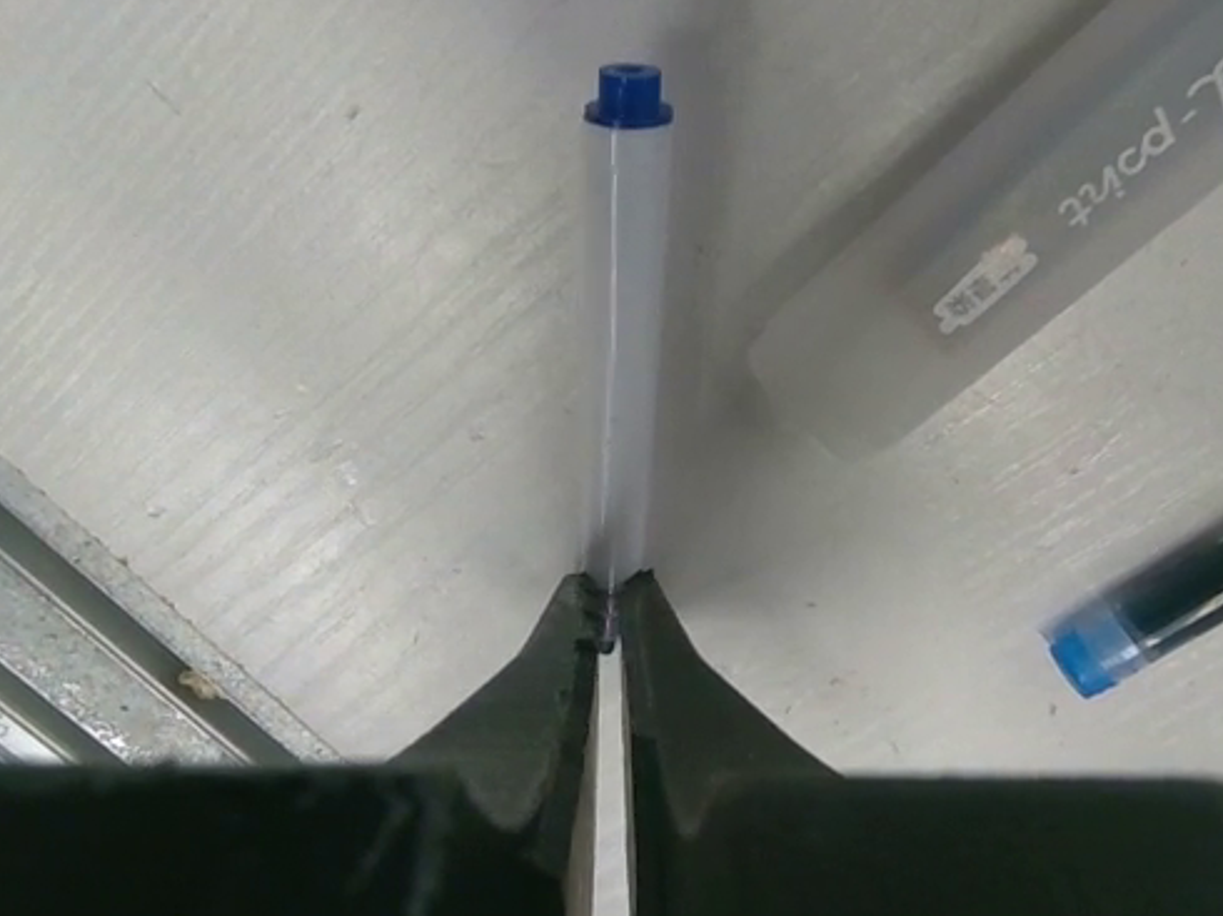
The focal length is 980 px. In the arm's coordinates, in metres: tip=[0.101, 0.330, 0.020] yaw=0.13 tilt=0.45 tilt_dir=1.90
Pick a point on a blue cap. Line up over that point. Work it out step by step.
Blue cap: at (627, 101)
Where the gripper would land: (615, 587)
Gap right in the image: about 0.003 m
Gap up in the image: about 0.072 m
Image right, in the arm's axes = (cos(yaw), sin(yaw)) = (cos(0.13), sin(0.13)) = (0.992, 0.130)
Image up, in the arm's axes = (-sin(yaw), cos(yaw)) = (-0.130, 0.992)
Move = gap right * image right + gap up * image up = 0.003 * (0.992, 0.130) + 0.072 * (-0.130, 0.992) = (-0.006, 0.072) m
Target = tip + move = (0.101, 0.330) + (-0.006, 0.072) = (0.095, 0.402) m
Distance to move = sqrt((-0.006)^2 + 0.072^2) = 0.072 m
Lined up to begin with (within 0.02 m)? 0.072 >= 0.02, so no
